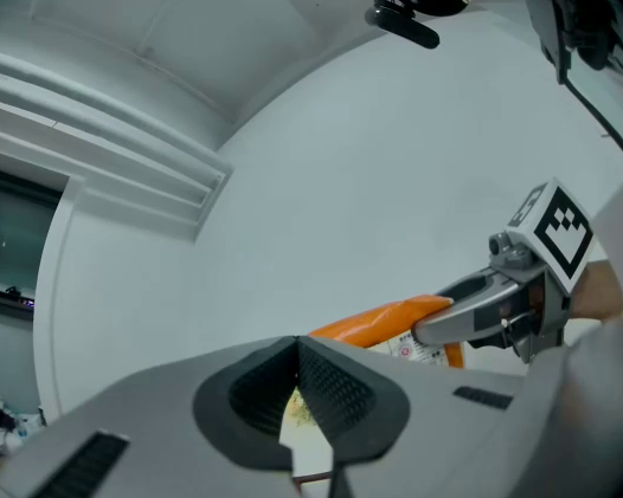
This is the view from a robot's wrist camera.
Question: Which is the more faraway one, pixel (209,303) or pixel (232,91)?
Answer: pixel (232,91)

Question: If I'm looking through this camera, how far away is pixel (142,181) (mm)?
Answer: 921 millimeters

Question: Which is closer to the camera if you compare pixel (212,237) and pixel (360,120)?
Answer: pixel (360,120)

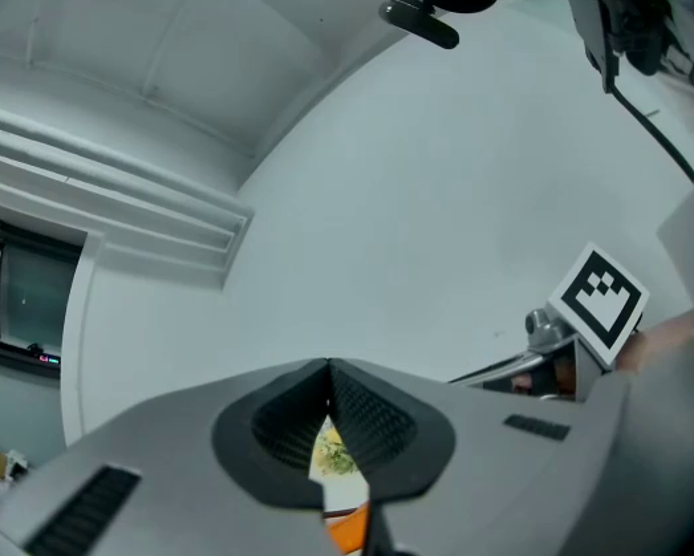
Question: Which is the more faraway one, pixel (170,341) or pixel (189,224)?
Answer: pixel (189,224)

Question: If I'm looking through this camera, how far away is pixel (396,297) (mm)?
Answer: 561 millimeters

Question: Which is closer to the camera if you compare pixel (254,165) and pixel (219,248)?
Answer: pixel (219,248)

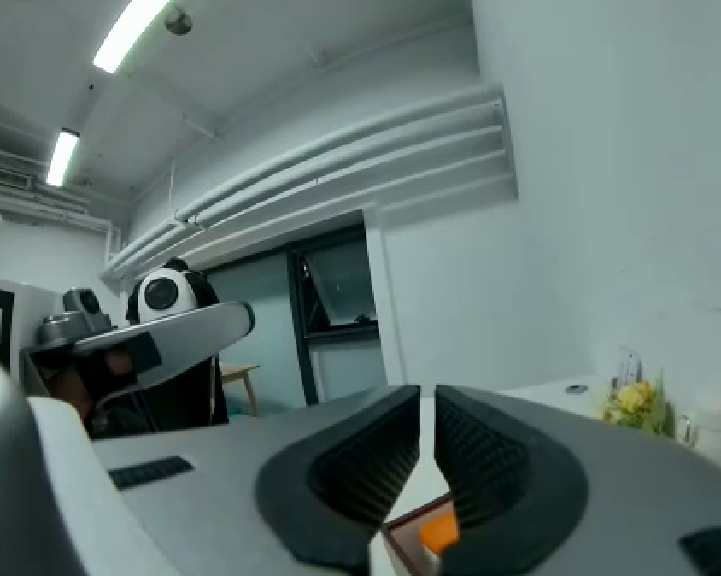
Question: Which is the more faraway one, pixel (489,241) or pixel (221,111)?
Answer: pixel (221,111)

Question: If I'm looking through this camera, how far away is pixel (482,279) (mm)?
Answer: 1344 millimeters

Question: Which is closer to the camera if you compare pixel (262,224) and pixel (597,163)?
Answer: pixel (597,163)

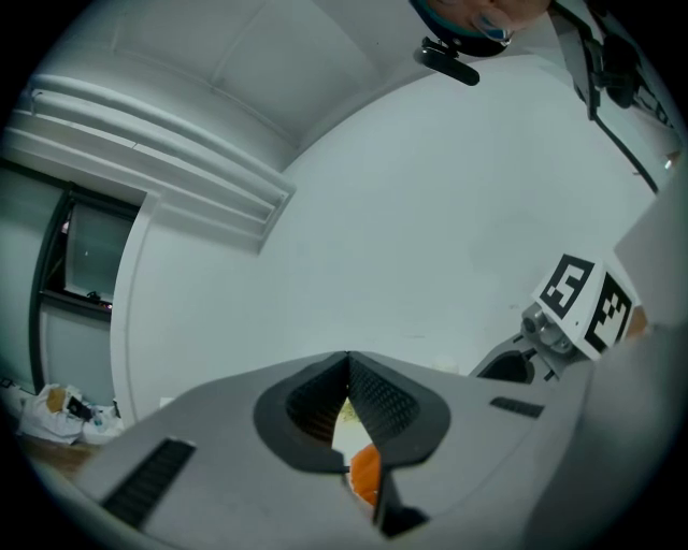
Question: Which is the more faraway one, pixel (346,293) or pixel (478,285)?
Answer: pixel (346,293)

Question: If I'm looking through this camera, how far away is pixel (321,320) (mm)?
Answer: 692 millimeters

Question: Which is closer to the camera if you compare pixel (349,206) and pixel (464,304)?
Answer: pixel (464,304)

